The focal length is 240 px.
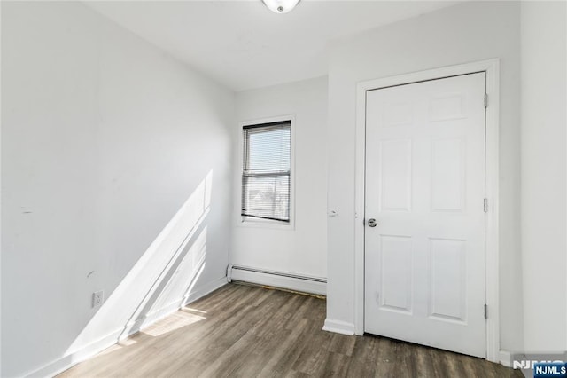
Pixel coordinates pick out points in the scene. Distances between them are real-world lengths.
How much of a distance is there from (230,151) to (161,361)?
2.50 m

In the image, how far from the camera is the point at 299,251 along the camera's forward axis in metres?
3.11

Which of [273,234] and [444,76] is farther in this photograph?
[273,234]

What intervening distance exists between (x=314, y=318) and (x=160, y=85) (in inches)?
111

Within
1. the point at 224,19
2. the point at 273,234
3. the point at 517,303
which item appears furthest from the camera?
the point at 273,234

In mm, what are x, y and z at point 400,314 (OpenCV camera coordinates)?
(997, 1065, 2047)

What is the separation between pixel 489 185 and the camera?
1.80m

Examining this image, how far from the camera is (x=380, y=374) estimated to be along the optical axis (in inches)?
65.3

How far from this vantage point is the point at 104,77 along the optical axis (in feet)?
6.46

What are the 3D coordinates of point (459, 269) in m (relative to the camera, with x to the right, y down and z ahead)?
(1.37, 0.63, 1.88)

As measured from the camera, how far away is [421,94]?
202cm

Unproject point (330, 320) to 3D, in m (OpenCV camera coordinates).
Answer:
(0.44, 1.23, 2.25)

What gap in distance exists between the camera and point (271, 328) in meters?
2.26

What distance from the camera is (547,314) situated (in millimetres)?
1369

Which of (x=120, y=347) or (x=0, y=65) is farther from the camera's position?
(x=120, y=347)

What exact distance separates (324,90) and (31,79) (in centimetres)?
264

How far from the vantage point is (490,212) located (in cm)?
180

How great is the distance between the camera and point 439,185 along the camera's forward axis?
6.39 ft

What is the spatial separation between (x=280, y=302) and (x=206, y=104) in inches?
101

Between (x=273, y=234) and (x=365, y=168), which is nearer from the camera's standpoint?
(x=365, y=168)

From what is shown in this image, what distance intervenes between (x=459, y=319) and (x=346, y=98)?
2.05m

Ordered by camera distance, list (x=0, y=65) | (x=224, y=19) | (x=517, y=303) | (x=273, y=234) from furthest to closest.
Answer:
(x=273, y=234), (x=224, y=19), (x=517, y=303), (x=0, y=65)

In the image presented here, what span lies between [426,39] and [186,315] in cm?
342
